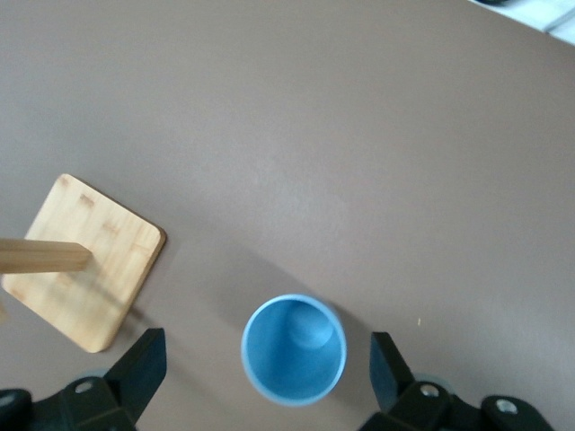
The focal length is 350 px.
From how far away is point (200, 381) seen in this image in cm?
37.5

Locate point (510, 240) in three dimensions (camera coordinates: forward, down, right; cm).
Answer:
(33.5, 2.0, 21.4)

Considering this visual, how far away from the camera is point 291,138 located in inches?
15.25

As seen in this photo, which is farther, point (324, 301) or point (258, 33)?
point (258, 33)

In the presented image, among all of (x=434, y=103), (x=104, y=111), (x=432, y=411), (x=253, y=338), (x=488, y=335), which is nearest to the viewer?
(x=432, y=411)

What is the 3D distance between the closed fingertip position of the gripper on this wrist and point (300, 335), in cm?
20.6

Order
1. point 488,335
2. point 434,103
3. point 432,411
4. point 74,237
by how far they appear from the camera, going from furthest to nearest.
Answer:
point 74,237 → point 434,103 → point 488,335 → point 432,411

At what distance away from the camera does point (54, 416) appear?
0.10 metres

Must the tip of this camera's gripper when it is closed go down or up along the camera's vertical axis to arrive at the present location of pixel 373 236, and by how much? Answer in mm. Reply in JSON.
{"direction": "up", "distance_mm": 44}

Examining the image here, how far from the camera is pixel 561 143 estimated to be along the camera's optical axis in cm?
33.7

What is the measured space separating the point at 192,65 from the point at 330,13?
0.568 feet

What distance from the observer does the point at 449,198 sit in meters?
0.35

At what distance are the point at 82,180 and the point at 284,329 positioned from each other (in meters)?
0.31

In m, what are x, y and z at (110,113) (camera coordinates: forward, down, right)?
(0.434, -0.133, -0.225)

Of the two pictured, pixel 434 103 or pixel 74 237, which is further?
pixel 74 237

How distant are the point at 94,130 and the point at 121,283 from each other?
197mm

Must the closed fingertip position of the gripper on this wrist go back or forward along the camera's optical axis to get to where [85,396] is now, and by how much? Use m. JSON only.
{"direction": "back", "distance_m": 0.065}

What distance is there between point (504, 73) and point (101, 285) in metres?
0.49

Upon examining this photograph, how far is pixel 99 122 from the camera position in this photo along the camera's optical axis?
1.430 feet

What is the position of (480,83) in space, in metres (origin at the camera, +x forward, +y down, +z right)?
(0.357, -0.140, 0.197)

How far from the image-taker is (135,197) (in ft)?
1.36

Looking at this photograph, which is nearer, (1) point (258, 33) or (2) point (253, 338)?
(2) point (253, 338)

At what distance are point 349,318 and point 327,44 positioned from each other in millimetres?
302

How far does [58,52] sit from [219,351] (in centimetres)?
44.1

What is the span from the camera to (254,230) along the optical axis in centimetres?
38.3

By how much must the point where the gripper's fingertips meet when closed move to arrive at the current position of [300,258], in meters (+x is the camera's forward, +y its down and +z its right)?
(0.206, -0.021, 0.021)

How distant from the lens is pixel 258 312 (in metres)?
0.27
